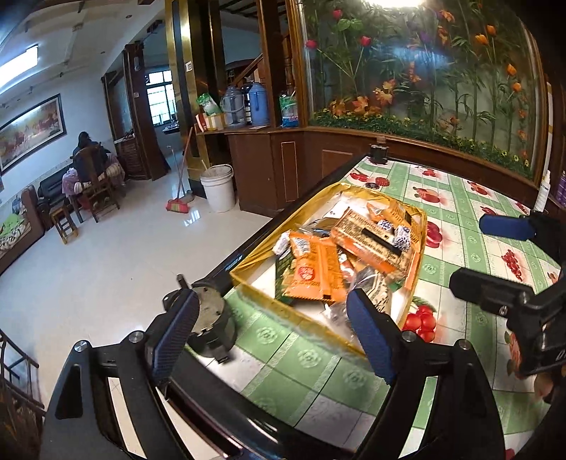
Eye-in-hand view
Give me the depth of the dark round metal fitting seen at x=212, y=322. Report lengths in meters. Just the number.
0.17

Which one's further back, point x=300, y=76 or the worktop seen at x=318, y=375?
point x=300, y=76

How far back from the lens is point x=317, y=212 in meters? Just the number.
0.37

Along the optical axis, what's the offset from point x=336, y=51 to point x=197, y=167 in meters? Just the number.
1.14

Of point x=125, y=210 and point x=186, y=236, which is a longer way from the camera?
point x=125, y=210

